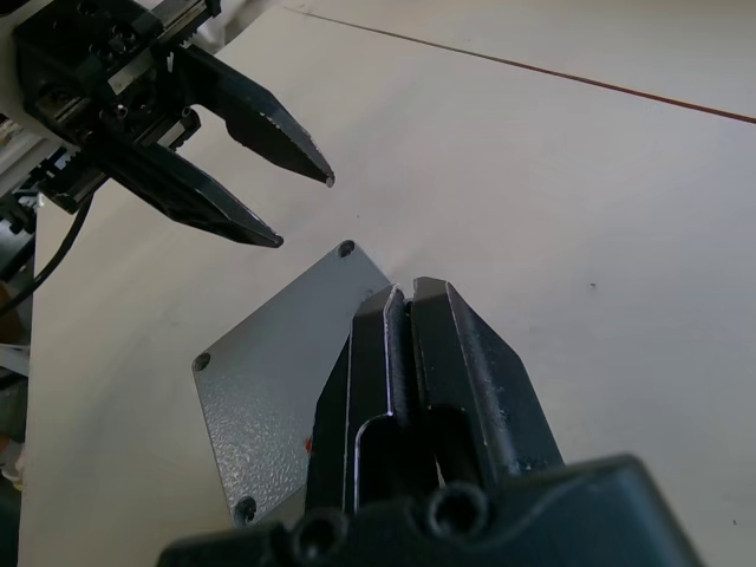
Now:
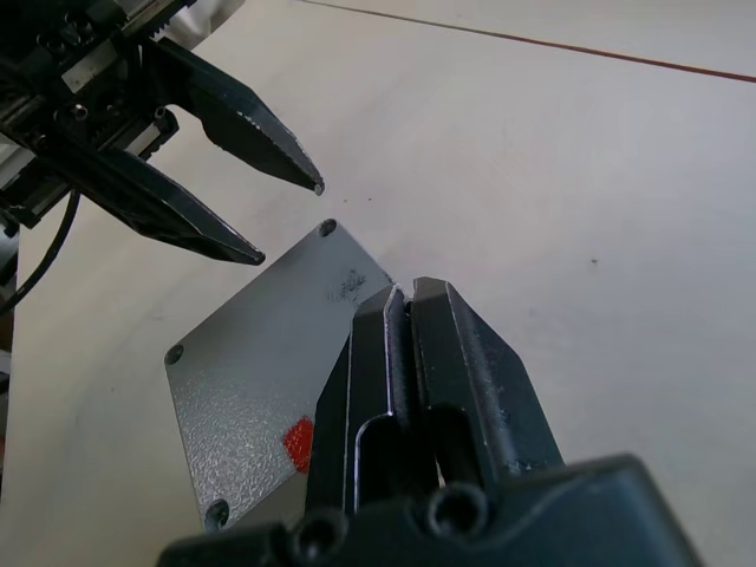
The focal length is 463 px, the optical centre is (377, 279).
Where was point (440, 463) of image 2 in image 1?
on the gripper
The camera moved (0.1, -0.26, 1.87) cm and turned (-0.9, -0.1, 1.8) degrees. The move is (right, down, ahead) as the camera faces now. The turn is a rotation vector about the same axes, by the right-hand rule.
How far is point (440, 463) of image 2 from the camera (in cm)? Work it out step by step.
Same point in image 1: it moves with the camera, so can't triangulate
Depth ~ 6.6 cm
